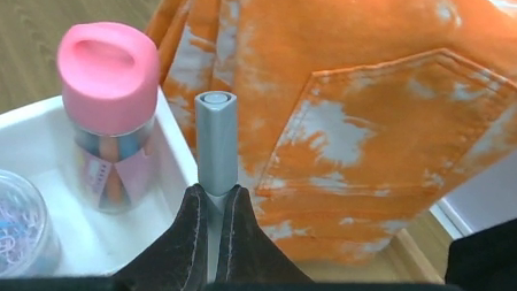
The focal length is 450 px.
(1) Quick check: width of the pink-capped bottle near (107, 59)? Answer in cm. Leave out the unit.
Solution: 3.7
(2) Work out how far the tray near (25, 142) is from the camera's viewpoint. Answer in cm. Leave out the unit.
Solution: 25.0
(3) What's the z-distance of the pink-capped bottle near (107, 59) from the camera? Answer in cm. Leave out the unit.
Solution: 18.2
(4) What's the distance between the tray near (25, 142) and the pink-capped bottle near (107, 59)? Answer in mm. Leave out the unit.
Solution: 100
